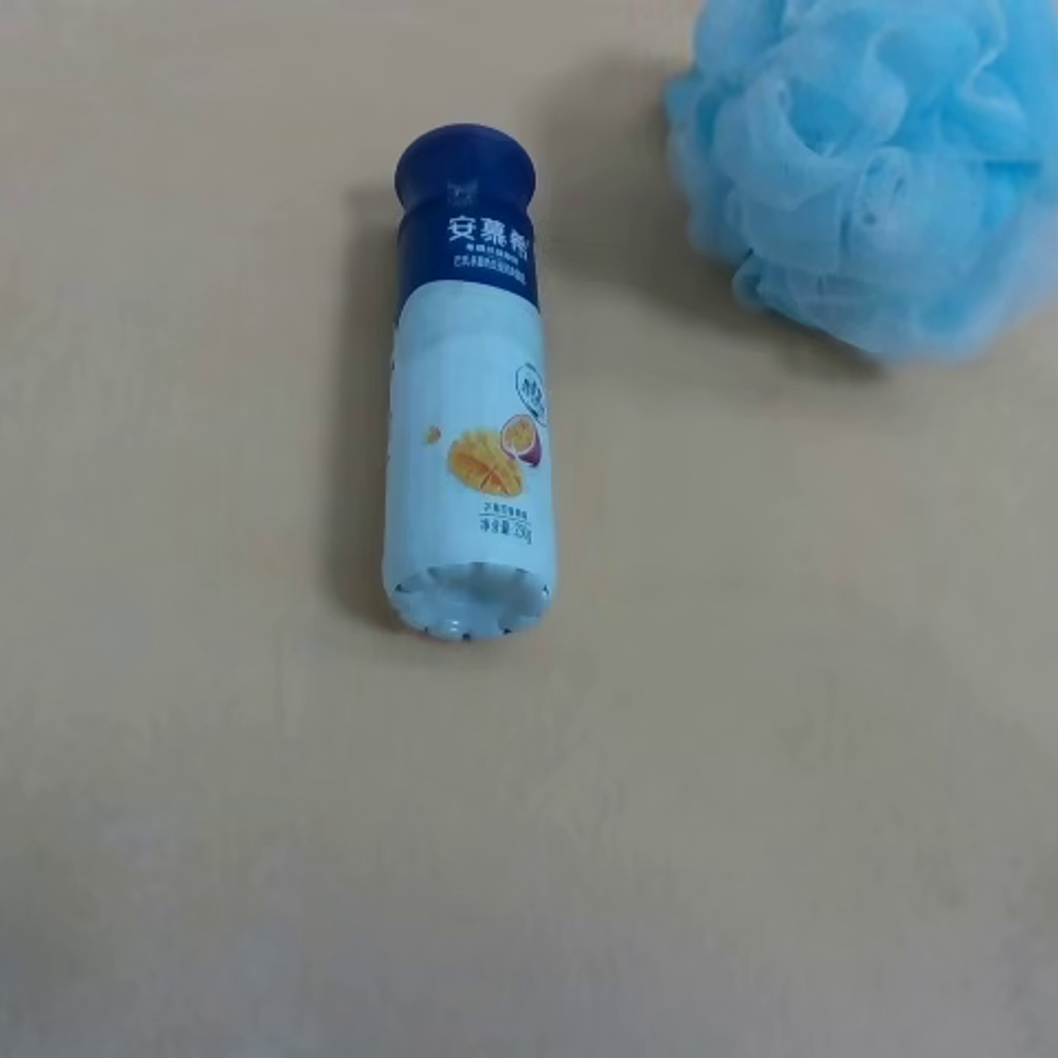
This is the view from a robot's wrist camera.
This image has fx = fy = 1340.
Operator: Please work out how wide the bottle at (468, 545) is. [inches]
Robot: Just about 2 inches.
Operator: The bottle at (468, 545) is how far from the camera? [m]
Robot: Around 0.36 metres.
